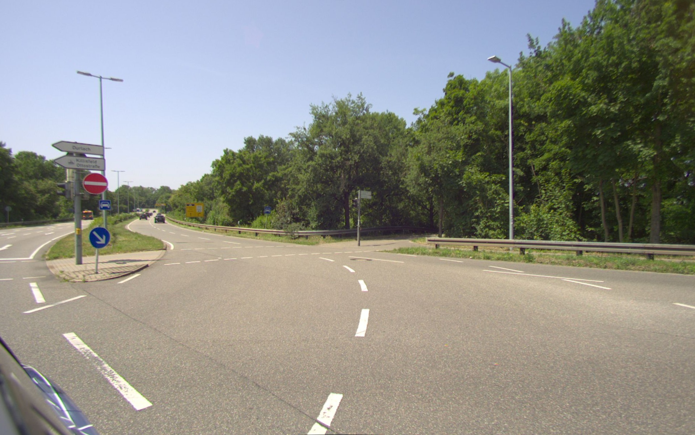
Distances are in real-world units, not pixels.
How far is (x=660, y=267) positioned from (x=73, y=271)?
17985mm

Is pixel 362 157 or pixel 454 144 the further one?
pixel 362 157

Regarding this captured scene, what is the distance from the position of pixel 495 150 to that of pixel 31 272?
28.9 m

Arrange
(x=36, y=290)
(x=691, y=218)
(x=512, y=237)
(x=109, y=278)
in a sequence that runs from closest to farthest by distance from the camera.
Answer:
(x=36, y=290) → (x=109, y=278) → (x=512, y=237) → (x=691, y=218)

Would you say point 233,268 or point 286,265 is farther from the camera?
point 286,265

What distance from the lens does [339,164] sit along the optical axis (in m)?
25.4

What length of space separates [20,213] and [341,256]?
81.9 m

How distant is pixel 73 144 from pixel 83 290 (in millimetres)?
6925

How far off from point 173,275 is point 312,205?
18.6 meters

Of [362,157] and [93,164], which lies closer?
[93,164]

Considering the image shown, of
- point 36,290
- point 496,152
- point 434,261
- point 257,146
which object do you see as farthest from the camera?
point 257,146

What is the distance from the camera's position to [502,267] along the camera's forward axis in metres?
12.1

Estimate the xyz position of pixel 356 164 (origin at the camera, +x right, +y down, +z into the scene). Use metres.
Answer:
(1.05, -3.60, 25.71)

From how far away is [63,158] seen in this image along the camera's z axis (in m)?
12.3

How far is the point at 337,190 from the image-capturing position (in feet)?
85.7

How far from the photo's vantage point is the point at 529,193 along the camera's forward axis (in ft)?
84.3

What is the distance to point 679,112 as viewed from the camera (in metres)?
12.7

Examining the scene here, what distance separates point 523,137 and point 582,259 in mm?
15785

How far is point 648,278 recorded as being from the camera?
933cm

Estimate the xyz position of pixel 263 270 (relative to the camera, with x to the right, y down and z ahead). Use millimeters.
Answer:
(-2405, 1605, 11031)

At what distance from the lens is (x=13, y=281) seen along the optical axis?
953cm

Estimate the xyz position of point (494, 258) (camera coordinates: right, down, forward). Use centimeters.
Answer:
(608, 164, 1439)

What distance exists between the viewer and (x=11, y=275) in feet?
35.4
